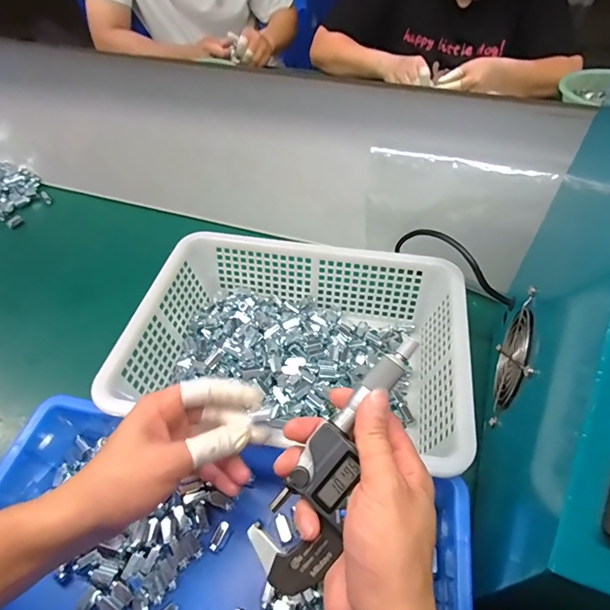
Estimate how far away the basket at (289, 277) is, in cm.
42.7
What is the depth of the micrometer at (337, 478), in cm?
24.7
